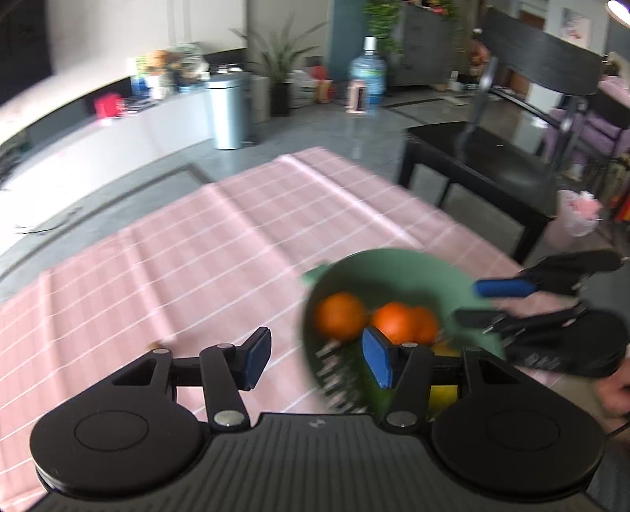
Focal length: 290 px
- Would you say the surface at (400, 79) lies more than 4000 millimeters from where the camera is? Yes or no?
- No.
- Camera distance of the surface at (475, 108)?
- 785 millimeters.
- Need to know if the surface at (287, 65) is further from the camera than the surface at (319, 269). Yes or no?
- Yes.
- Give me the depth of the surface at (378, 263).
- 303 millimeters.
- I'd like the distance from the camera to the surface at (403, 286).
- 321 millimeters.
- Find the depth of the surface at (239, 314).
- 329 millimeters.
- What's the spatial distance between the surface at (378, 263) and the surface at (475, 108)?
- 851 millimeters.
